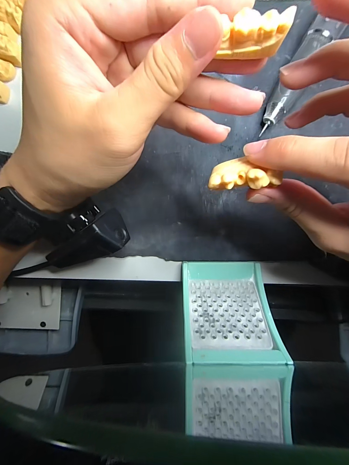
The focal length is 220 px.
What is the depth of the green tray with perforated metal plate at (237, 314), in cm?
18.7
